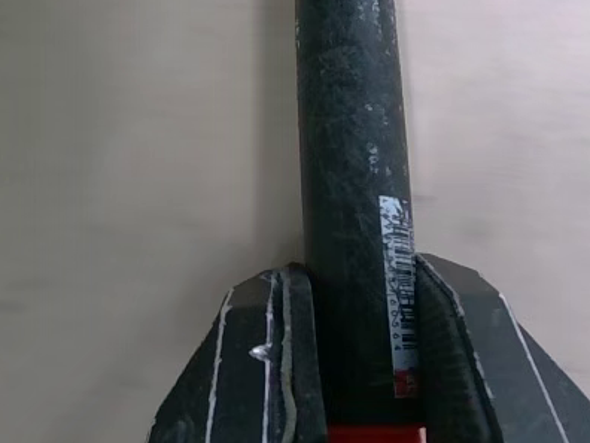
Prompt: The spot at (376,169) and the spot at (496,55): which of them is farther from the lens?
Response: spot at (496,55)

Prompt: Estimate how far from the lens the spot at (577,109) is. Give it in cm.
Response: 11.1

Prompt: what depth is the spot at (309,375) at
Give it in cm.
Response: 6.9

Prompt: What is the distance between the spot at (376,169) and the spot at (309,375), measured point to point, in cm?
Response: 3.6

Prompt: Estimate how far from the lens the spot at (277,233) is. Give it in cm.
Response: 10.6

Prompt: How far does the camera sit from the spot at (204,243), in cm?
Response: 10.4

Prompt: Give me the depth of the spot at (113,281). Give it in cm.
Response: 10.0

